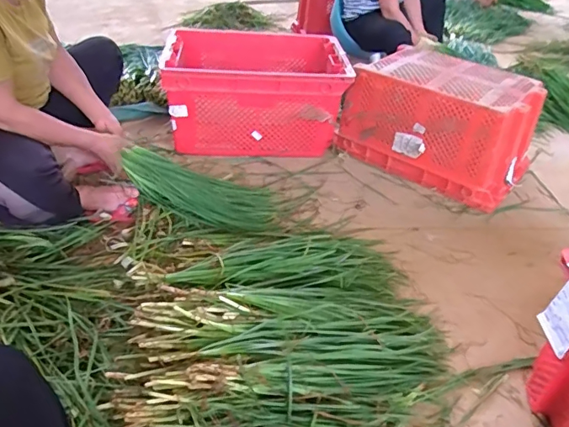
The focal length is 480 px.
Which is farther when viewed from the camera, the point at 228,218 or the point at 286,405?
the point at 228,218

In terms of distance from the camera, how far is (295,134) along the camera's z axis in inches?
66.09

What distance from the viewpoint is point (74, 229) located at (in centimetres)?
126.2

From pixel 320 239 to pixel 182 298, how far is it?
400 millimetres

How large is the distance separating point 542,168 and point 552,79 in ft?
2.23

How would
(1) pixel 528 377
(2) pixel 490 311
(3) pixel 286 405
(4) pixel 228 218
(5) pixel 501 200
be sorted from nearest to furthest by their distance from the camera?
(3) pixel 286 405 < (1) pixel 528 377 < (2) pixel 490 311 < (4) pixel 228 218 < (5) pixel 501 200

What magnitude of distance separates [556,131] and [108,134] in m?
1.79

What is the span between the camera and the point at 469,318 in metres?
1.17

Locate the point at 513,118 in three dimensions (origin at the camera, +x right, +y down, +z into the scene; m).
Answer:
(0.674, -0.282, 1.414)

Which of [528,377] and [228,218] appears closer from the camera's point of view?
[528,377]

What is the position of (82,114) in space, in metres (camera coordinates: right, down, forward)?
(-0.609, -0.298, 1.443)

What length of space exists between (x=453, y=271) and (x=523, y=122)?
525 mm

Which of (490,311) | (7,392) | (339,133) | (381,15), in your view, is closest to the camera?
(7,392)

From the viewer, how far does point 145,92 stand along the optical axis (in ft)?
6.38

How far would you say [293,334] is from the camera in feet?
3.15

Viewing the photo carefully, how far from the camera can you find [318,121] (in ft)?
5.29

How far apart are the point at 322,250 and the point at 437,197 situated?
0.59 metres

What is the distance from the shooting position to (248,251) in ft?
3.90

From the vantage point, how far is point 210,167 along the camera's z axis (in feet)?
5.42

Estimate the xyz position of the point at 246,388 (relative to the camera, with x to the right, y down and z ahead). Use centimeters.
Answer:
(-7.0, 31.9, 87.1)

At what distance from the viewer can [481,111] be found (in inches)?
55.90

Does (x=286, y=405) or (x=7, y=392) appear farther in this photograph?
(x=286, y=405)

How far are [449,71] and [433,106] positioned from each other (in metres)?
0.23
